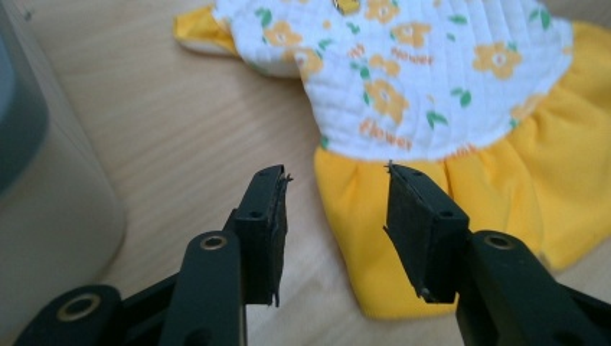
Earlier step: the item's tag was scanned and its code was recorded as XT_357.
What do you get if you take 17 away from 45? 28
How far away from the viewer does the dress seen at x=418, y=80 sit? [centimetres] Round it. 20
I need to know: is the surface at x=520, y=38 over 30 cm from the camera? No
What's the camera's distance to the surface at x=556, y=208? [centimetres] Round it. 17
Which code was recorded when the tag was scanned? XT_357
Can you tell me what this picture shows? A black two-fingered gripper is over a light wood-look surface, with a small yellow and white fabric garment lying in front of it and a pale rounded object at the left edge.
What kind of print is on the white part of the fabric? It has yellow-orange flowers with small green leaves.
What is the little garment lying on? A light wood-look surface
